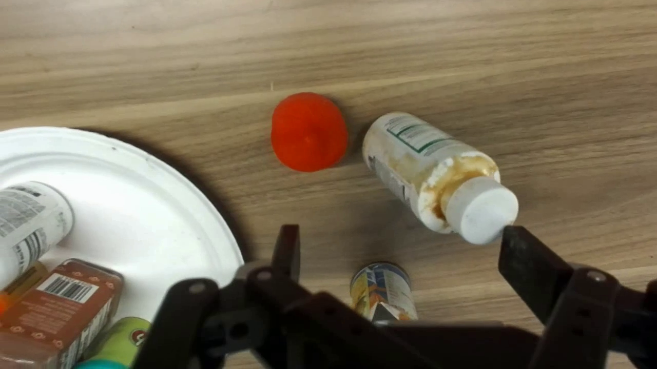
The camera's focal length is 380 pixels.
I need to know if the spot at pixel (x=620, y=346) is closer than 6 cm to the camera. -> No.
Checking: how far is the spot at pixel (x=494, y=135) from the spot at pixel (x=69, y=283)? -> From the spot at pixel (x=494, y=135) to the spot at pixel (x=69, y=283) it is 29.3 cm.
The spot at pixel (x=240, y=154) farther than the spot at pixel (x=482, y=221) by? -> Taking the spot at pixel (x=482, y=221) as the reference, the spot at pixel (x=240, y=154) is farther away by 9.6 cm.
What's the as-the-crow-flies distance from the spot at pixel (x=620, y=346) to the spot at pixel (x=240, y=154)? -> A straight line from the spot at pixel (x=620, y=346) to the spot at pixel (x=240, y=154) would be 20.8 cm long.
How far away does the spot at pixel (x=79, y=242) sit from the point where this was shot? -> The camera is separated from the spot at pixel (x=79, y=242) by 26.6 cm.
I need to know if the spot at pixel (x=275, y=119) is closer than 8.1 cm to the camera. -> No.
